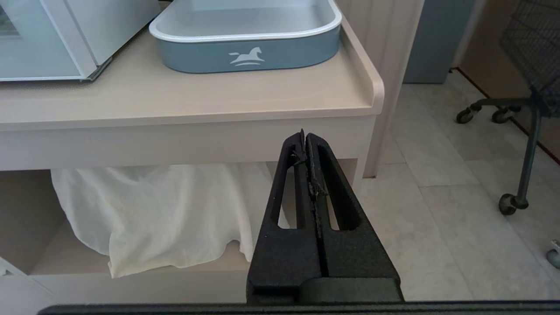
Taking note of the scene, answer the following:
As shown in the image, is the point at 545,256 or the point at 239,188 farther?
the point at 545,256

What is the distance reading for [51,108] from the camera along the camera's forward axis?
1.375 feet

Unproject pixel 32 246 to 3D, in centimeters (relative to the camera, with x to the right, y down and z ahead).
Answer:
(-66.3, 23.7, 75.6)

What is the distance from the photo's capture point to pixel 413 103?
1830 mm

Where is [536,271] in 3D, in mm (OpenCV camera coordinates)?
(1010, 447, 1100)

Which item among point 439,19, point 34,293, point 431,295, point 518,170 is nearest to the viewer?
point 34,293

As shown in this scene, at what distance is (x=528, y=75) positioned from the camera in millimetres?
1231

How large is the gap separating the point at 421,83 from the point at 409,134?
56.7 cm

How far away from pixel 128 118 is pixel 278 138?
8.41 inches

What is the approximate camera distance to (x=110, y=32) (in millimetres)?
514

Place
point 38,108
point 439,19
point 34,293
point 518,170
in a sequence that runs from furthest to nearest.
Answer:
point 439,19
point 518,170
point 34,293
point 38,108

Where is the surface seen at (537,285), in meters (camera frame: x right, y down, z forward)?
(0.983, 0.484, 1.068)

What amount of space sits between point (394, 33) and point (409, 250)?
84.7 cm

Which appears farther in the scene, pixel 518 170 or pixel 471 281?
pixel 518 170

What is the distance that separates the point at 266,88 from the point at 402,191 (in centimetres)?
115.0

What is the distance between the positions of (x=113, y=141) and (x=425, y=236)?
4.026ft

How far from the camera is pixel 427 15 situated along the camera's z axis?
1.718 m

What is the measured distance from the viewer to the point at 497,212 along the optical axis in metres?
1.268

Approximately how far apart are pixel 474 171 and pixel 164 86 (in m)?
1.540

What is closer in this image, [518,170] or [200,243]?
[200,243]

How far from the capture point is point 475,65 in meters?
1.935

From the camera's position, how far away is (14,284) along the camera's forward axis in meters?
0.781

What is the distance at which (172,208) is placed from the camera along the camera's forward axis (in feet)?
2.200
